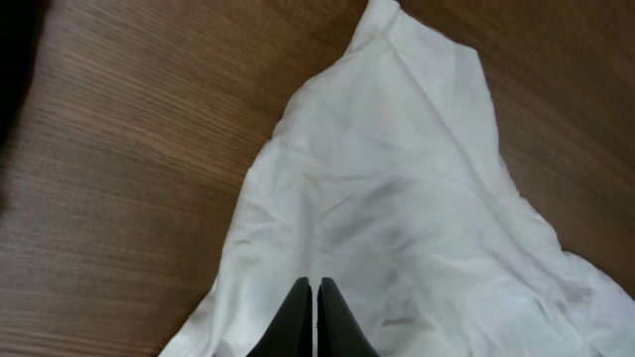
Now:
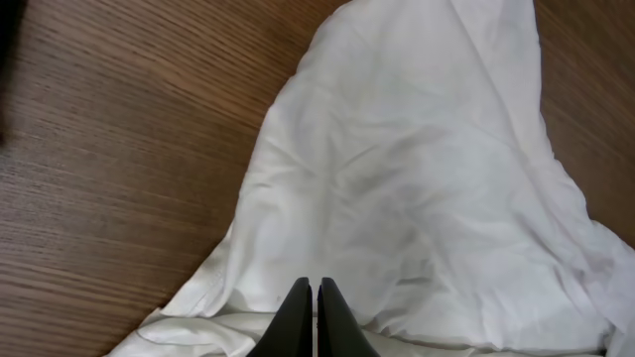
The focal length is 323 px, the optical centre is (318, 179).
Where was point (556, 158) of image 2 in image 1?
[521, 196]
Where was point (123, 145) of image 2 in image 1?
[113, 209]
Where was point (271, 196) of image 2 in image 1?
[254, 248]
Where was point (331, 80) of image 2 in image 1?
[306, 141]
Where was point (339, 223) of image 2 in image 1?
[321, 269]
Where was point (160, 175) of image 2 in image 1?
[147, 234]
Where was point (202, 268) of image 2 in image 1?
[189, 321]
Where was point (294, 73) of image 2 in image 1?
[270, 139]
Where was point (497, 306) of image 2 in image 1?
[483, 341]
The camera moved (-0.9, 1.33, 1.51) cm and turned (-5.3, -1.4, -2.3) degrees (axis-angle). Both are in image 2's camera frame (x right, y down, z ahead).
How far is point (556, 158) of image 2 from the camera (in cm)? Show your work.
In image 1: (521, 196)
Lens distortion: small
Without the rotation = (521, 196) rotated by (5.3, 1.4, 2.3) degrees = (532, 175)
Disparity in x = 532 - 556 = -24 px
Pixels from centre = 532 - 318 = 214 px
Depth = (focal length · move right - pixels from centre · move ahead) / disparity = (323 · (-0.9) - 214 · 1.51) / (-24) = (-290.7 - 323.14) / (-24) = -613.84 / (-24) = 25.6 cm
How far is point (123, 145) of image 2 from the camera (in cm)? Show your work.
In image 1: (113, 209)
Lens distortion: small
Without the rotation = (113, 209) rotated by (5.3, 1.4, 2.3) degrees = (124, 171)
Disparity in y = 171 - 145 = 26 px
Pixels from centre = 171 - 179 = -8 px
Depth = (focal length · move down - pixels from centre · move ahead) / disparity = (323 · 1.33 - (-8) · 1.51) / 26 = (429.59 - (-12.08)) / 26 = 441.67 / 26 = 17.0 cm
